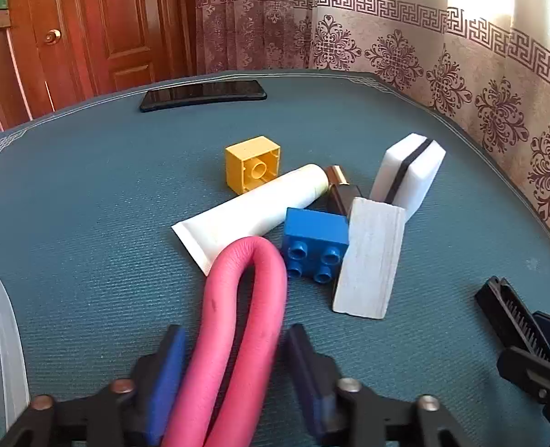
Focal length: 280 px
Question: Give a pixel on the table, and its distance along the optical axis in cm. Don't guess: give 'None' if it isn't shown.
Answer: <80, 204>, 18.1 cm

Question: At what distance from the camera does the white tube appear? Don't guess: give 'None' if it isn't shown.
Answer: 15.9 cm

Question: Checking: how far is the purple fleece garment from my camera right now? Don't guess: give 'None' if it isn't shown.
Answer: None

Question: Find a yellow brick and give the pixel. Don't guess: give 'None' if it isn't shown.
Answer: <253, 163>

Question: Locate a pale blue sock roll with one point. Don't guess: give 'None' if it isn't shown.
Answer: None

